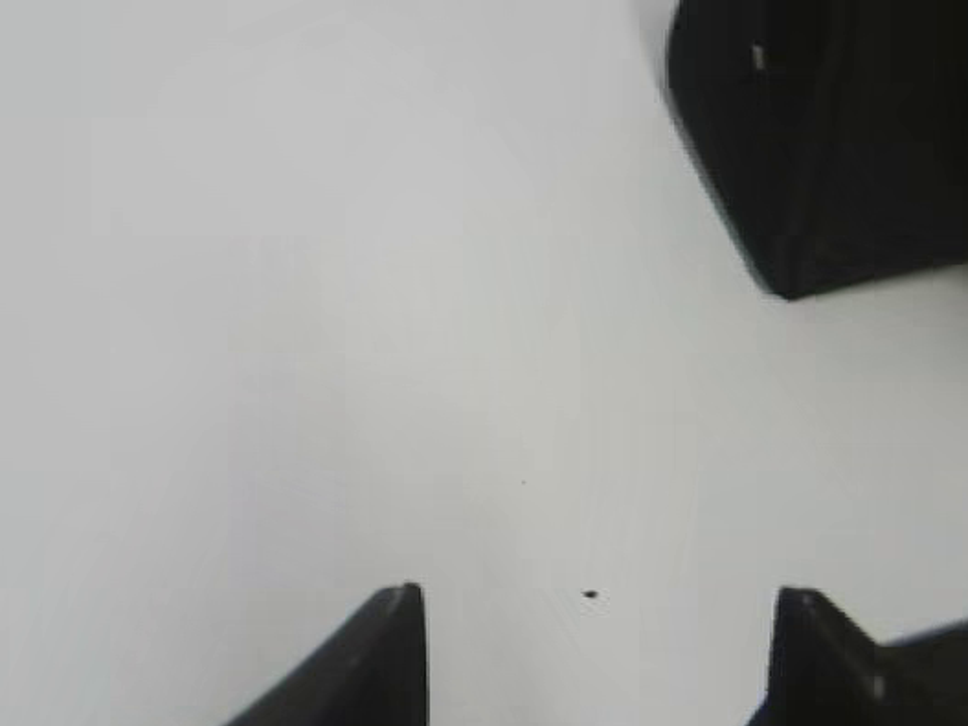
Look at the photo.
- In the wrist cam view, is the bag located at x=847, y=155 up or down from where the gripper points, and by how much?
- 3.7 cm up.
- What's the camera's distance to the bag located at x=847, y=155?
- Approximately 36.6 cm.
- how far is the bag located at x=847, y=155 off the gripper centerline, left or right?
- 10.4 cm to the right.
